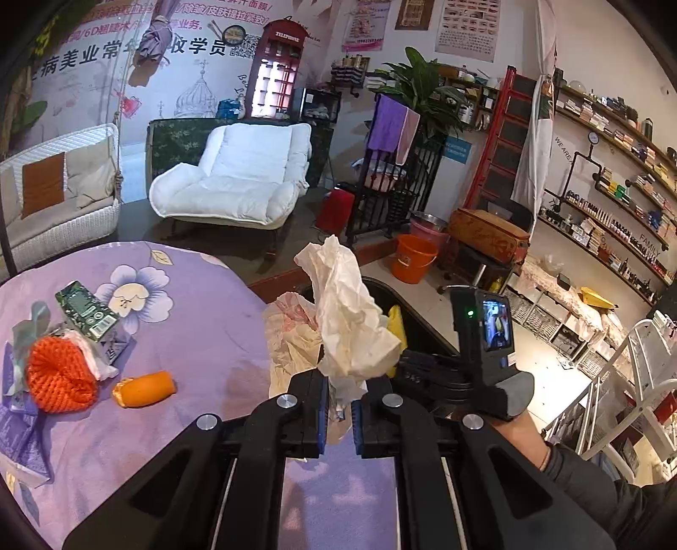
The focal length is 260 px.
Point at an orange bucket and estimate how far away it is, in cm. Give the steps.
Location: (417, 253)
Edge pixels: (396, 254), (429, 265)
Span in the image = sqrt((429 - 396)^2 + (265 - 254)^2) = 35 px
Real span ≈ 23.4 cm
Distance = focal length * real span / span in the image = 260 * 23.4 / 35 = 173.8 cm
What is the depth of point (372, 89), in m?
1.982
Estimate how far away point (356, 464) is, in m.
0.178
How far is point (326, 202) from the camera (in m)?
1.819
